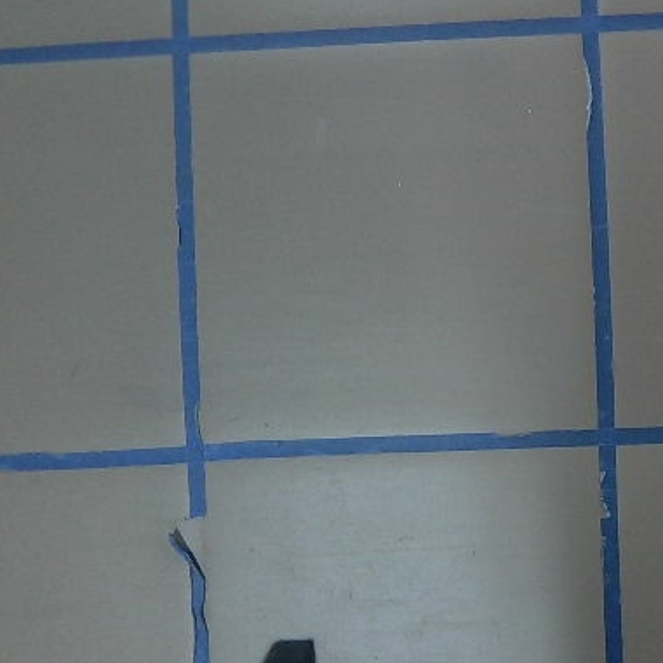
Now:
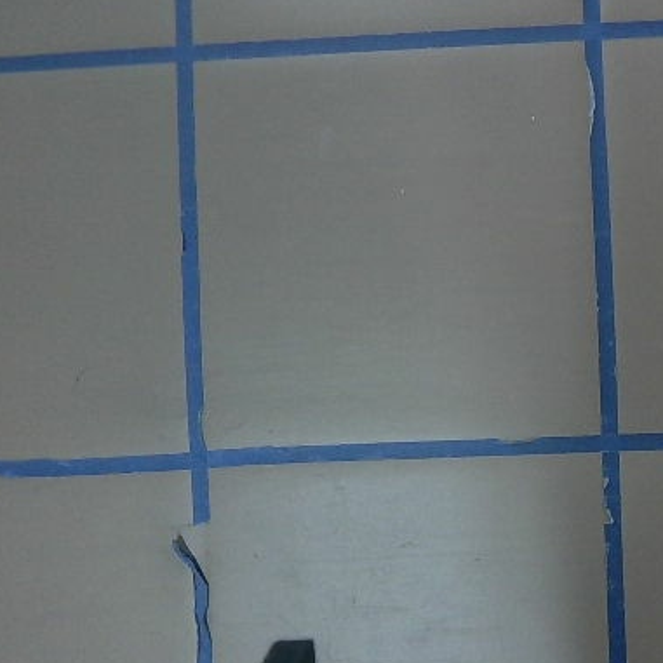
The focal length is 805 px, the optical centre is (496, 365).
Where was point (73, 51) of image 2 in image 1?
[69, 43]
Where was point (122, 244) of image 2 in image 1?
[118, 237]
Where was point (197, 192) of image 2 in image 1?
[193, 185]
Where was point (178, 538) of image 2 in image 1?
[174, 532]
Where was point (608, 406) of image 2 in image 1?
[604, 400]
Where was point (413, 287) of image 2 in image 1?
[409, 281]
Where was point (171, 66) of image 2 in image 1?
[167, 59]
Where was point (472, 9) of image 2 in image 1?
[469, 2]
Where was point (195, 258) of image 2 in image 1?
[192, 251]
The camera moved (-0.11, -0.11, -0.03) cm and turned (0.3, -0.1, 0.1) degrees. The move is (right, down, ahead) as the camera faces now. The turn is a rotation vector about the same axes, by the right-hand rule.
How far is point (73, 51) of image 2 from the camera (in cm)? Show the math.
Match in image 1: (69, 43)
Lens distortion: small
Corrected for the turn = (69, 43) rotated by (-0.3, 0.1, -0.1) degrees = (71, 49)
Disparity in x = 71 - 73 = -2 px, too small to triangulate
Depth ≈ 47.8 cm
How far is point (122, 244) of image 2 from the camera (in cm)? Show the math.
Match in image 1: (118, 237)
Lens distortion: small
Corrected for the turn = (118, 237) rotated by (-0.3, 0.1, -0.1) degrees = (120, 242)
Disparity in x = 120 - 122 = -2 px, too small to triangulate
Depth ≈ 47.7 cm
